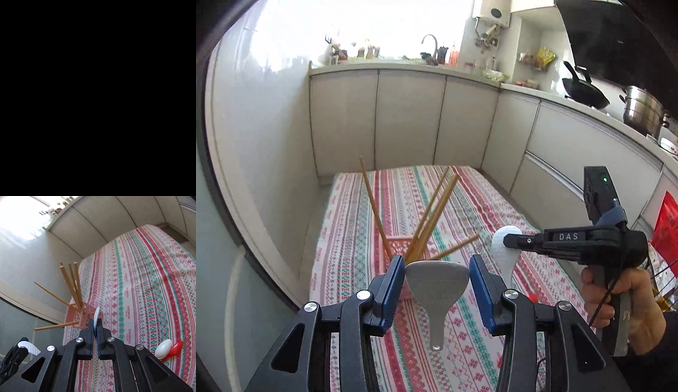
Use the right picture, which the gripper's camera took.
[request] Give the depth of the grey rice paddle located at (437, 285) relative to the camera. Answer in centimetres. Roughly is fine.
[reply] 12 cm
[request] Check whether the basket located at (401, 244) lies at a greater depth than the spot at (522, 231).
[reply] nope
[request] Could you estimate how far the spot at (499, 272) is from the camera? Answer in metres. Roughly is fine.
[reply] 0.40 m
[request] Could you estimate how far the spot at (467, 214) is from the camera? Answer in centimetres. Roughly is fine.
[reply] 56 cm
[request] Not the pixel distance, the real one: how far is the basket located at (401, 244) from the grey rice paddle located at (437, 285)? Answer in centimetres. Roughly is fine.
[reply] 20 cm
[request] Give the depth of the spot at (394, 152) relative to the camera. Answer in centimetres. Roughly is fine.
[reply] 113 cm
